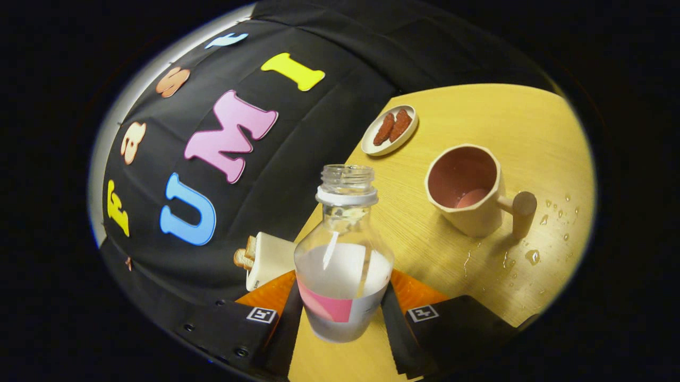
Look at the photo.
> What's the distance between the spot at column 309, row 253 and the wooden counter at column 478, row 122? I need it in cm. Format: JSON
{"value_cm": 39.1}
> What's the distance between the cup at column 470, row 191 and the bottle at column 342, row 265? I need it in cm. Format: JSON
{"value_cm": 21.3}
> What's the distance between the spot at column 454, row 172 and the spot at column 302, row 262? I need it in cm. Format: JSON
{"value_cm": 19.3}
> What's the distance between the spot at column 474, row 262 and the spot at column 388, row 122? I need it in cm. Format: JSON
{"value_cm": 49.3}
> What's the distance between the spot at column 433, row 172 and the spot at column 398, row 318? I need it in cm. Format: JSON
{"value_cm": 16.4}
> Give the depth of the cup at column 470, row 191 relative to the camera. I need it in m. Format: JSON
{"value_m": 0.195}
